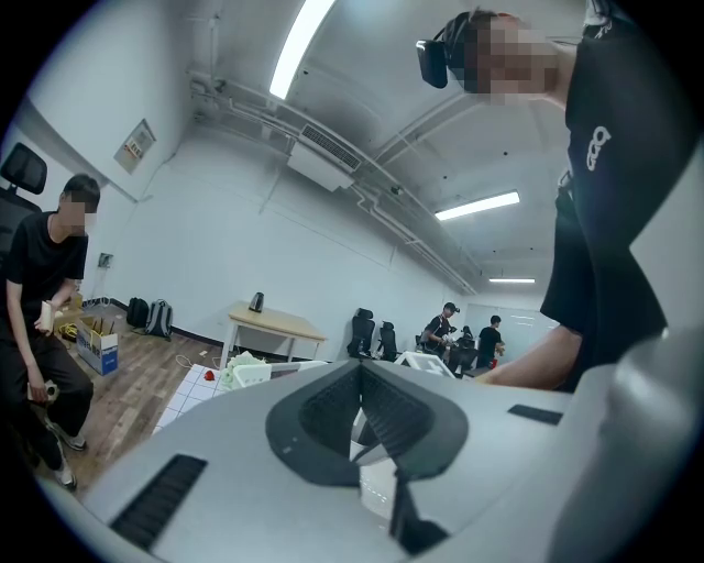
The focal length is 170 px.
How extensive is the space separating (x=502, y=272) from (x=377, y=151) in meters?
5.13

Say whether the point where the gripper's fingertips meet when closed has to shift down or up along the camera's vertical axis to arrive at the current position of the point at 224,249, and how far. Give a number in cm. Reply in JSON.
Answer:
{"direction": "up", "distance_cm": 49.3}

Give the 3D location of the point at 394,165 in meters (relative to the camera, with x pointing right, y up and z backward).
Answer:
(0.679, 2.016, -2.530)

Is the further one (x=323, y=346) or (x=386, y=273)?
(x=386, y=273)

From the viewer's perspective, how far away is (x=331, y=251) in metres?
2.81

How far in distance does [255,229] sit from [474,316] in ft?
21.12

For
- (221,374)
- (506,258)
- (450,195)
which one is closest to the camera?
(221,374)

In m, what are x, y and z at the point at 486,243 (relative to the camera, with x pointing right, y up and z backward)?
(3.547, 1.001, -3.761)

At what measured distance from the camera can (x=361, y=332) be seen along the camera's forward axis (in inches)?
116.18

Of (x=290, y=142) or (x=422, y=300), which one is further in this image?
(x=422, y=300)

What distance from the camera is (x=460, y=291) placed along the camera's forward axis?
541.9 centimetres

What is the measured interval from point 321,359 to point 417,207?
355.6cm

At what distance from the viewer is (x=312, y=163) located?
2023 millimetres

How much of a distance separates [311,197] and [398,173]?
5.336 feet

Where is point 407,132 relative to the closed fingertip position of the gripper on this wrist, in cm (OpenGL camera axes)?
(63.3, 188.2, -148.6)

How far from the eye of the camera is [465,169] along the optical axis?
209.8 centimetres

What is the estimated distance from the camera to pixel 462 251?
14.396 ft

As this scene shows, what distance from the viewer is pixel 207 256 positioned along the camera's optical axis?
1820 mm

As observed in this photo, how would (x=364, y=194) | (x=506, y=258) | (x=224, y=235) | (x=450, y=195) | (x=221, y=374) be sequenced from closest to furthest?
(x=221, y=374) → (x=224, y=235) → (x=364, y=194) → (x=450, y=195) → (x=506, y=258)

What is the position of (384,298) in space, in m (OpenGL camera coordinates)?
(0.612, -0.382, -3.459)

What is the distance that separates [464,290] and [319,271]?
17.726ft

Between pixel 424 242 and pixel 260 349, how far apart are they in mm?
3482

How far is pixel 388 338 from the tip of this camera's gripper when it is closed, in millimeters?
3286

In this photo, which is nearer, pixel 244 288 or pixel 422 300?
pixel 244 288

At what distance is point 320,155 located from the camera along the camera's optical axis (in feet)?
6.29

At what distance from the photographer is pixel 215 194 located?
1804 mm

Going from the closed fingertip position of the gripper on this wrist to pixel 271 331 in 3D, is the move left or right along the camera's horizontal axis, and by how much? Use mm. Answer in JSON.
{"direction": "left", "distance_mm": 794}
